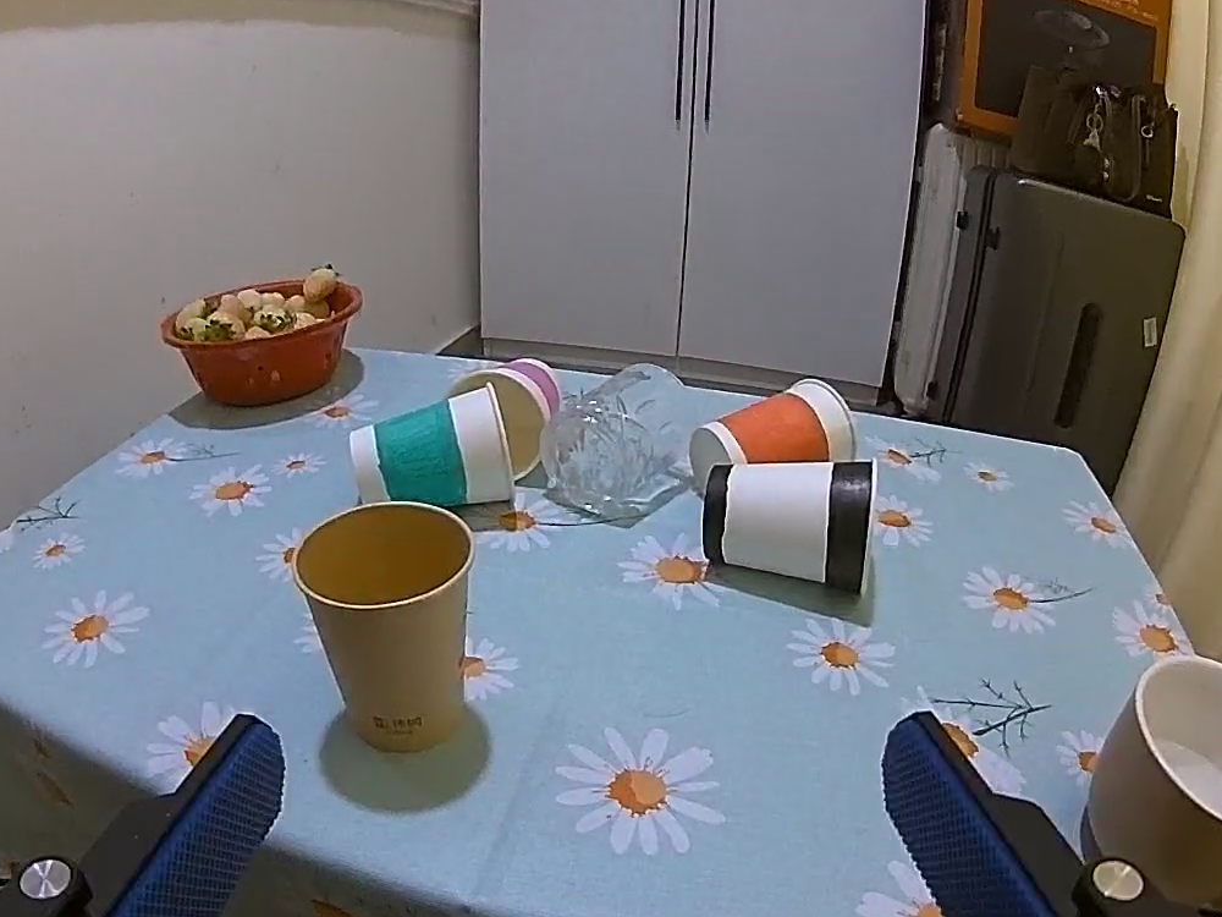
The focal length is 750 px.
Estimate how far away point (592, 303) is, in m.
1.758
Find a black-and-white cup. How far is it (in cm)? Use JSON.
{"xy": [790, 522], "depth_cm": 37.6}
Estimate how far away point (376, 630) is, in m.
0.253
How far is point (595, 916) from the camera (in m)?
0.236
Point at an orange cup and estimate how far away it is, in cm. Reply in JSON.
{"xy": [777, 437], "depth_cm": 44.7}
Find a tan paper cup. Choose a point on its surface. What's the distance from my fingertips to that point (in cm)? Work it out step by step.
Where the fingertips would meet: at (583, 726), depth ≈ 12.9 cm
Tan paper cup: at (389, 638), depth ≈ 25.7 cm
Forward = object depth − fingertip depth = 25.7 − 12.9 = 12.8 cm
Right of the fingertips ≈ -6.7 cm
Down from the fingertips ≈ 0.6 cm
Distance = √(forward² + right² + down²) = √(12.8² + (-6.7)² + 0.6²) = 14.5 cm
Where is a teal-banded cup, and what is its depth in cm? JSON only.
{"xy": [431, 461], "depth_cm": 42.6}
